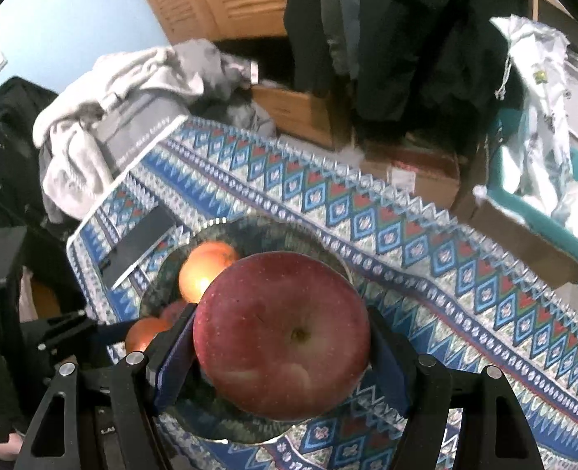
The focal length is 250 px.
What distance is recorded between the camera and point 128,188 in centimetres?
42.8

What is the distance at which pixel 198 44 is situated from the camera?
604 millimetres

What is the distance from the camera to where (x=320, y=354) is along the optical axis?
80 millimetres

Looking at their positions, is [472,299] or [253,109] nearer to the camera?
[472,299]

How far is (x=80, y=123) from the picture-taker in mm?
363

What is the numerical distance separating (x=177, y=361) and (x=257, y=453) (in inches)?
7.98

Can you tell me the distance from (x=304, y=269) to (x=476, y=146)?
61.8 cm

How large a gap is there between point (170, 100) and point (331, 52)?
368mm

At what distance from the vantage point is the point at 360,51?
35.4 centimetres

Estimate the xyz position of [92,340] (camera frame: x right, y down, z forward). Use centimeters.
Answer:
(-15.8, 8.4, 14.5)

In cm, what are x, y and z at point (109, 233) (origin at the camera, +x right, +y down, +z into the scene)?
(-33.5, -0.5, 39.0)

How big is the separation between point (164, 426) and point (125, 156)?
20.53 inches

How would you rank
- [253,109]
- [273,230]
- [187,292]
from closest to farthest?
[187,292] → [273,230] → [253,109]

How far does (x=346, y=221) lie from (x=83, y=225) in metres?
0.51

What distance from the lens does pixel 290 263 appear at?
0.305 feet

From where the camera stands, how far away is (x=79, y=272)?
34.3 cm

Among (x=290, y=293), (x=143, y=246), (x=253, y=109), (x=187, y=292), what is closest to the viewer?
(x=290, y=293)

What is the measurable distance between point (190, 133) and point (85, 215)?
0.978 feet

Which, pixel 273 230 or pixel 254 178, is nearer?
pixel 273 230

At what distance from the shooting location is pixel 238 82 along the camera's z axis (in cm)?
71.6

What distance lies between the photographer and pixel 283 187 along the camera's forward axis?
343mm

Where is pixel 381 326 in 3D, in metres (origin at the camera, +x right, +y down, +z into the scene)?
(0.037, 0.036, 0.092)

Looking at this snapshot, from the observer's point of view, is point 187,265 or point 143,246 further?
point 143,246
